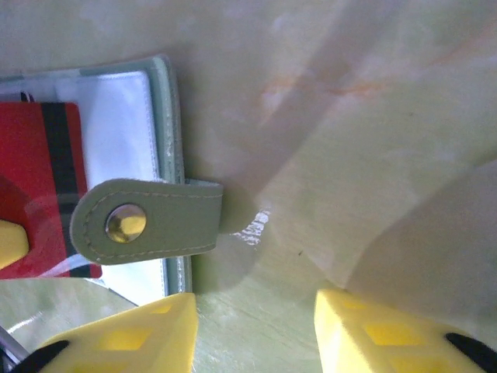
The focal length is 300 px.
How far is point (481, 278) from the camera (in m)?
0.073
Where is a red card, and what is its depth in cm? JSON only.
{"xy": [42, 167], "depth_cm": 13.4}
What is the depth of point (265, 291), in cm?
10.6
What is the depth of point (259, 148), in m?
0.095
